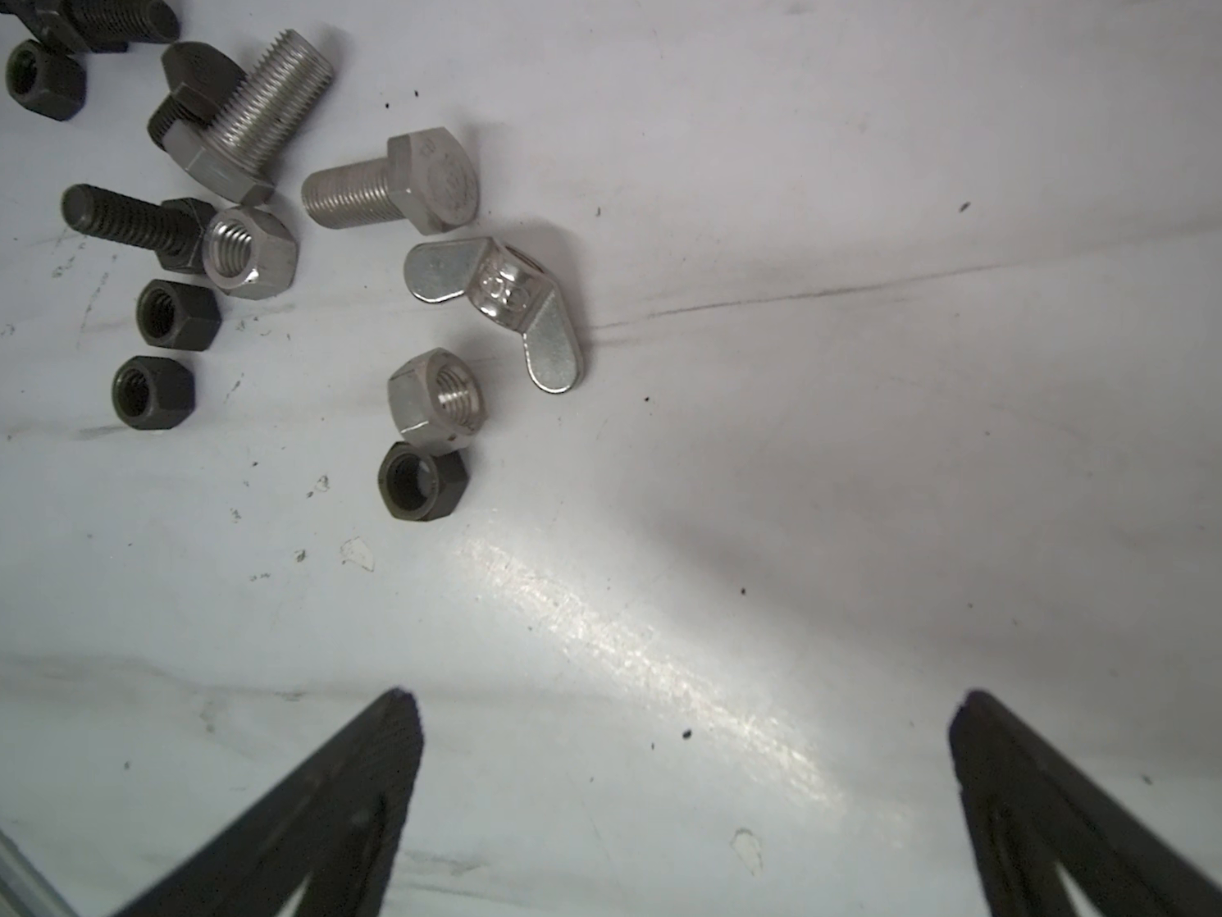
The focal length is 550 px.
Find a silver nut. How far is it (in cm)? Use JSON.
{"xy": [249, 244], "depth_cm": 17.7}
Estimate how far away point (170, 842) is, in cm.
19.4
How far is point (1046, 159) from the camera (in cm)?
12.4
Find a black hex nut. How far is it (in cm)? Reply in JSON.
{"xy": [151, 388], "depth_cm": 17.9}
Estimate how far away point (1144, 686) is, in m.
0.12
